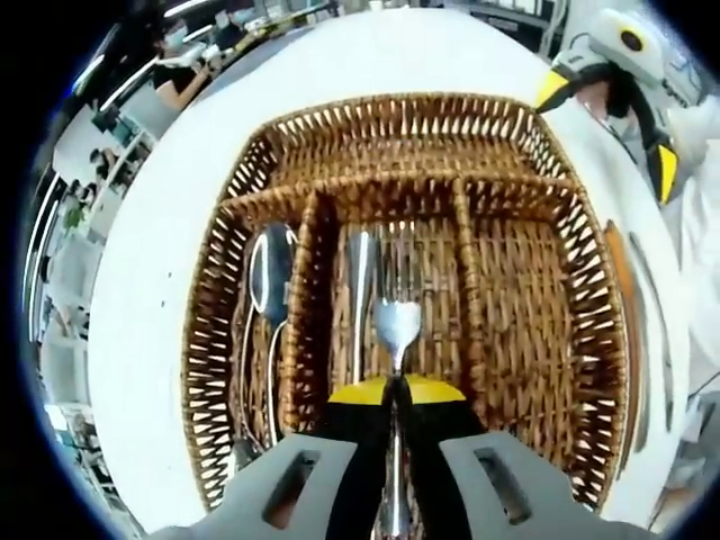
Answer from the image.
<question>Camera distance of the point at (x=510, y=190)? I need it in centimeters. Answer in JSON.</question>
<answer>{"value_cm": 12.0}</answer>
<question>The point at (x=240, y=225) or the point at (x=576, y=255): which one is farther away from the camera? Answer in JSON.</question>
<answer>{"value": "point at (x=240, y=225)"}</answer>
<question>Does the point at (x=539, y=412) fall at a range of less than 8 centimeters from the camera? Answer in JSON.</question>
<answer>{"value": false}</answer>
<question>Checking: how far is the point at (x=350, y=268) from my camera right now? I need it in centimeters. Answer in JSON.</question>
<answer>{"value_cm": 14.9}</answer>
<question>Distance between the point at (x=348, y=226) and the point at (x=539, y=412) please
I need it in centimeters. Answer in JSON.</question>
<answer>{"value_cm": 17.5}</answer>
